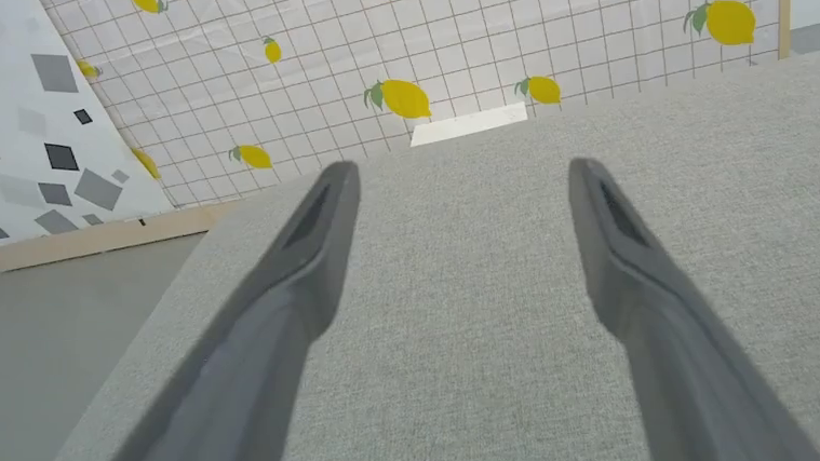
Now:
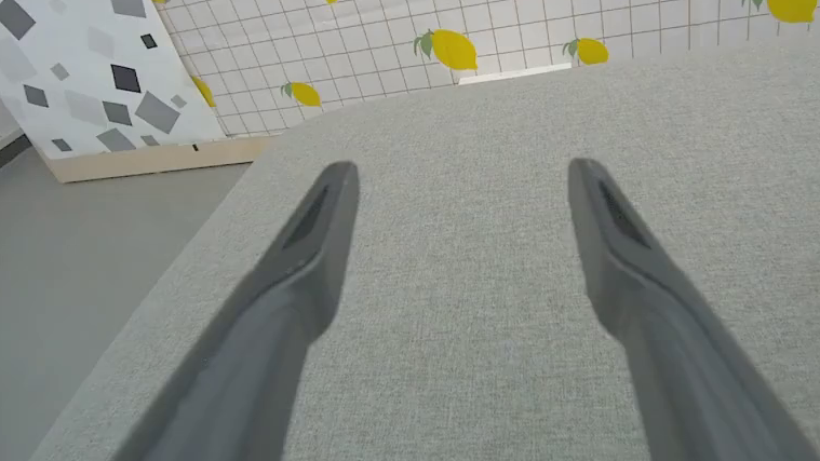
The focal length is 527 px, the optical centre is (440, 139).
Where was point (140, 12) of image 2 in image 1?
[72, 87]
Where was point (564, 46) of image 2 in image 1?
[516, 86]
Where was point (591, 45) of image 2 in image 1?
[542, 83]
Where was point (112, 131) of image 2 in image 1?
[51, 212]
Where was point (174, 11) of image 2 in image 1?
[108, 83]
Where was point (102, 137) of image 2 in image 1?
[40, 220]
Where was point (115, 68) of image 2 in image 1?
[49, 147]
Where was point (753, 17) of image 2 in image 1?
[696, 43]
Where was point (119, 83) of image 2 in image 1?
[54, 163]
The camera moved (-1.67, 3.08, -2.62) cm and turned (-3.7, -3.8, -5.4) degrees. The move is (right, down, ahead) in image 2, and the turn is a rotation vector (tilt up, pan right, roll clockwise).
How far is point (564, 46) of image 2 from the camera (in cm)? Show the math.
In image 1: (516, 86)
Lens distortion: small
Without the rotation = (516, 86) rotated by (3.7, 3.8, 5.4) degrees = (559, 60)
Shift in y = 60 - 46 = 14 px
Pixels from centre = 60 - 139 = -79 px
Depth = (focal length * move down - pixels from centre * move ahead) / shift = (527 * 3.08 - (-79) * (-2.62)) / 14 = (1623.16 - 206.98) / 14 = 1416.18 / 14 = 101.2 cm
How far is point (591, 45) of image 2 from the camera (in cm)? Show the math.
In image 1: (542, 83)
Lens distortion: small
Without the rotation = (542, 83) rotated by (3.7, 3.8, 5.4) degrees = (586, 59)
Shift in y = 59 - 45 = 14 px
Pixels from centre = 59 - 139 = -80 px
Depth = (focal length * move down - pixels from centre * move ahead) / shift = (527 * 3.08 - (-80) * (-2.62)) / 14 = (1623.16 - 209.6) / 14 = 1413.56 / 14 = 101.0 cm
